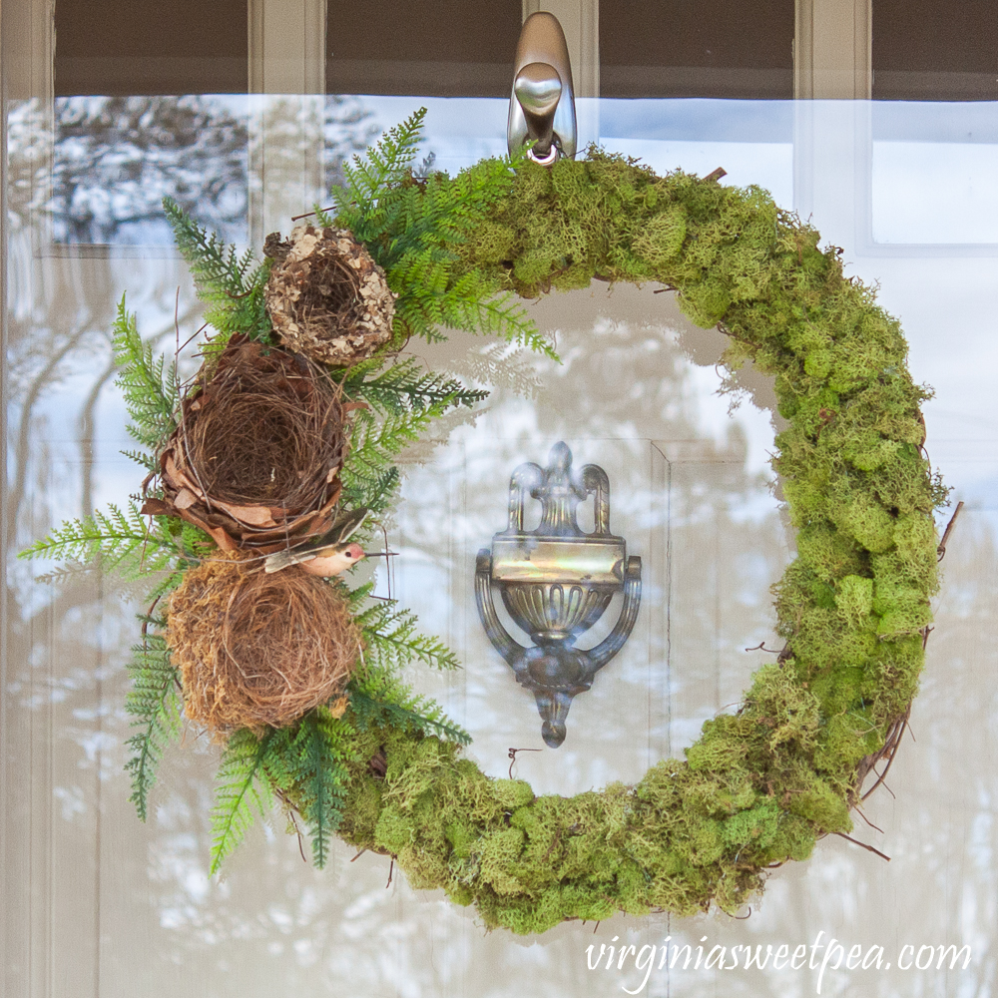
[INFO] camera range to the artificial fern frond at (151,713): 91.5 cm.
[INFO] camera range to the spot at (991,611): 106.7 cm.
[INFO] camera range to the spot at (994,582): 106.7 cm.
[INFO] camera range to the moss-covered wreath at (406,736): 94.1 cm.
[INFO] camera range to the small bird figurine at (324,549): 87.9 cm.
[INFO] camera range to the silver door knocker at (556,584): 101.8 cm.
